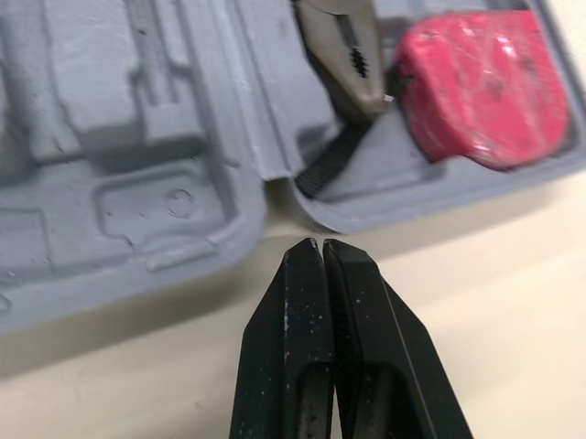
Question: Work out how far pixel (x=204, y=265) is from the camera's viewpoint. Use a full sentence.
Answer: In this image, the depth of pixel (x=204, y=265) is roughly 90 mm.

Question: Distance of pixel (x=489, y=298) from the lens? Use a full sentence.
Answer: The depth of pixel (x=489, y=298) is 129 mm.

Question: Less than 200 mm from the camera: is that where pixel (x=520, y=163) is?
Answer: yes

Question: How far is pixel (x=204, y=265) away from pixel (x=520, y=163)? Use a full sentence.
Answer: A string stretched from pixel (x=204, y=265) to pixel (x=520, y=163) would measure 107 mm.

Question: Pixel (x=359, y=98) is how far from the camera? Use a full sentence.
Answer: The camera sees pixel (x=359, y=98) at a depth of 105 mm.

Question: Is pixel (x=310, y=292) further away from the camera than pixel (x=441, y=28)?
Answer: no

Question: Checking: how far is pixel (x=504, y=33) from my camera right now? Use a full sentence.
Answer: Pixel (x=504, y=33) appears at a camera distance of 123 mm.

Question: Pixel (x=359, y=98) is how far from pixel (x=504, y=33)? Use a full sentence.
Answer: The straight-line distance between pixel (x=504, y=33) and pixel (x=359, y=98) is 65 mm.

